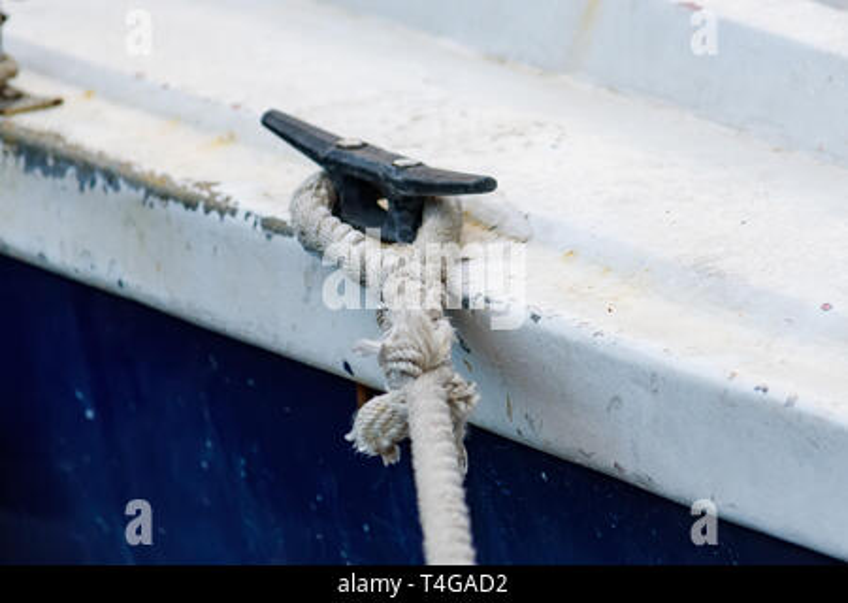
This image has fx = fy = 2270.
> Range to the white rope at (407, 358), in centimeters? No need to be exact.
The camera is 139 cm from the white rope at (407, 358).
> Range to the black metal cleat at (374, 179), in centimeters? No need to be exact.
The camera is 151 cm from the black metal cleat at (374, 179).
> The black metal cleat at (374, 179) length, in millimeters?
Probably 159 mm.
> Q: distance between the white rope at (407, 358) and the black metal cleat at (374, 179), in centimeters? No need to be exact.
Straight line: 17 cm.
